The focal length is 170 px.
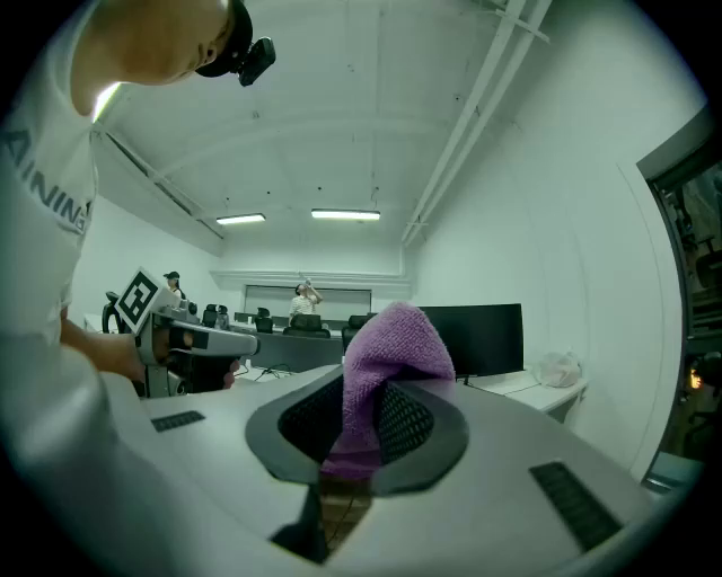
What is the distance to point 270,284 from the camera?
4.438 meters

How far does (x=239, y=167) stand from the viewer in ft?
7.444

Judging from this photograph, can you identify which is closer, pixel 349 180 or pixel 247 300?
pixel 349 180

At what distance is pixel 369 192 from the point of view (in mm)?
3067

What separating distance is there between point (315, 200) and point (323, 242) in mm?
1235

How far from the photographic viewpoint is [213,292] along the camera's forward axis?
13.342 ft

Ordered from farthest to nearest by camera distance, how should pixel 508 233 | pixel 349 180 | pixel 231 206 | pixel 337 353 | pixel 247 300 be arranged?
pixel 247 300 > pixel 231 206 > pixel 349 180 > pixel 508 233 > pixel 337 353

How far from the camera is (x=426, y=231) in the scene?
11.439 feet

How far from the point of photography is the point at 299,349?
1.054 meters

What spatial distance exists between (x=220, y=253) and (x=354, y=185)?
4567mm

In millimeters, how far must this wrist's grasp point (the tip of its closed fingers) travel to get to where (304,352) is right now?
1092

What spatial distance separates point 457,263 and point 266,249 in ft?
14.943

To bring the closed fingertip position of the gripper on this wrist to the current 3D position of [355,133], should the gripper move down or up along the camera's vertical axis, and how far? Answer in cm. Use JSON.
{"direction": "up", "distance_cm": 207.8}

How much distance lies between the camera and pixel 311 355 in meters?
1.046

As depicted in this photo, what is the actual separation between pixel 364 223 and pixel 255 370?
3774mm

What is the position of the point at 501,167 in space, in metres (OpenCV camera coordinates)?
(1.401, -1.156, 1.209)

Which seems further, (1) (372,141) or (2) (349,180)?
(2) (349,180)

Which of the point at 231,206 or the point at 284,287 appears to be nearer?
the point at 231,206

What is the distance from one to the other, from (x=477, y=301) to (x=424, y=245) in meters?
2.105

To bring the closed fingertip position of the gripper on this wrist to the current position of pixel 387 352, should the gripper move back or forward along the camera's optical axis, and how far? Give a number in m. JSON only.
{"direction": "back", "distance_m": 0.041}

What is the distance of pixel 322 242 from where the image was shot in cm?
433.9

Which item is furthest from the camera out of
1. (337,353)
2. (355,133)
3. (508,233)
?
(355,133)

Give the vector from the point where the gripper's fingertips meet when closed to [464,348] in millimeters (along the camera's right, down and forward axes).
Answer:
(523, 277, 638)

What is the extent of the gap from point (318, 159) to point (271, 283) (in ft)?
11.187

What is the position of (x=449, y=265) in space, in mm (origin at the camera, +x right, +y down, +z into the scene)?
(1413, -281, 2529)

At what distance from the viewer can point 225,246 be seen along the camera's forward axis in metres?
4.401

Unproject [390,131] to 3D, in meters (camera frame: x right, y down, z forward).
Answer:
(0.397, -2.010, 1.793)
